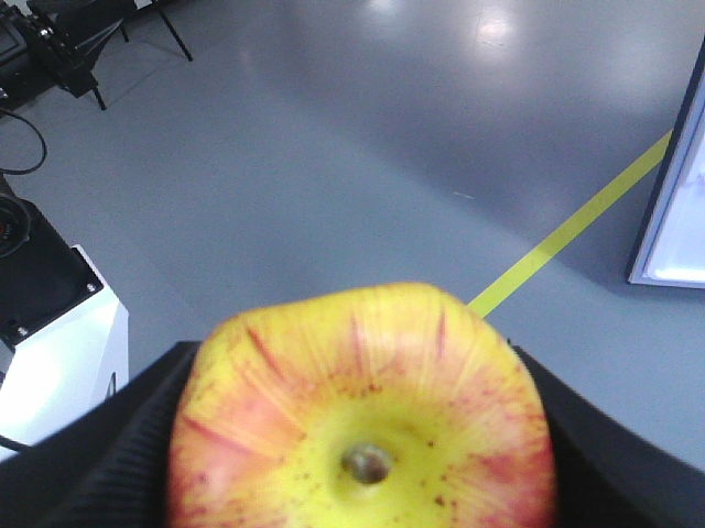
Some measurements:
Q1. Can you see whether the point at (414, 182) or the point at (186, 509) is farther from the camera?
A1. the point at (414, 182)

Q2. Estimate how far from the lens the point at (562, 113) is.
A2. 1.88 m

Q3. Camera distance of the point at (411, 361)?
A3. 0.09 m

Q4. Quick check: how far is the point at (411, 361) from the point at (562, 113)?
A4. 1.99 m

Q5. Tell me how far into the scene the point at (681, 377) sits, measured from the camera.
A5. 1.17 m

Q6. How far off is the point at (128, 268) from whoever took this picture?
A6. 1.66 m

